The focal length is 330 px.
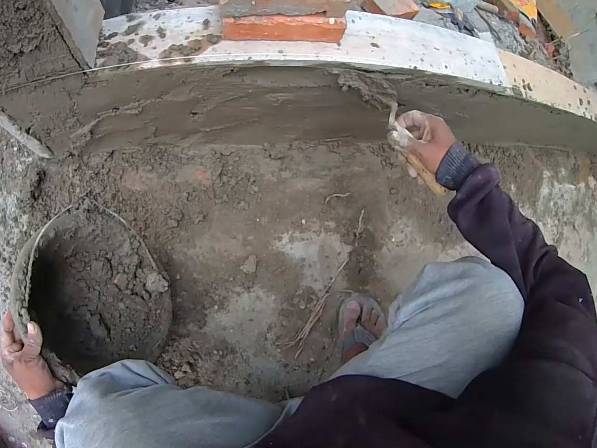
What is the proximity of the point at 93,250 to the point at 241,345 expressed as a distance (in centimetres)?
31.3

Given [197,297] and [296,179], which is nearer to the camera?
[197,297]

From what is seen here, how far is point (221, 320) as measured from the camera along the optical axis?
569 millimetres

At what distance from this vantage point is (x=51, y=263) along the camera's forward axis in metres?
0.411

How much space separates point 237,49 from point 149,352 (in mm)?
443

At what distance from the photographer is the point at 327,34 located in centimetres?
37.2

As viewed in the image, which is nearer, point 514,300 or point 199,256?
point 514,300

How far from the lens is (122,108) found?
0.416 metres

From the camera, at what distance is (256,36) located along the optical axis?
1.171ft

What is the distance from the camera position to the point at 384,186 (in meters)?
0.709

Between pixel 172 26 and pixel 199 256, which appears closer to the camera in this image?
pixel 172 26

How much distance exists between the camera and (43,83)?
29.2cm

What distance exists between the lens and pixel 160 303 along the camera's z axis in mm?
465

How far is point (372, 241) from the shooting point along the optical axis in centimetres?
69.3

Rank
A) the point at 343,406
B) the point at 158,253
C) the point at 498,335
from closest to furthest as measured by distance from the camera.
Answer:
the point at 498,335
the point at 343,406
the point at 158,253

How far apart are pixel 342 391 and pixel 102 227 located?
395mm

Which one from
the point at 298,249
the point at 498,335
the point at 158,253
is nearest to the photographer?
the point at 498,335

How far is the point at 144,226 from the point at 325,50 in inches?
17.64

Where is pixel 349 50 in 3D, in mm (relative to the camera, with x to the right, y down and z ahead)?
(78, -234, 400)

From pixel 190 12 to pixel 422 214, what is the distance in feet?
2.053

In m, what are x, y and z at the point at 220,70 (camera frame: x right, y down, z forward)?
(-0.096, -0.200, 0.380)

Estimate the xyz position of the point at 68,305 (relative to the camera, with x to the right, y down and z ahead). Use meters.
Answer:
(-0.381, 0.144, 0.437)

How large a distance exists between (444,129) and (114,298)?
21.26 inches
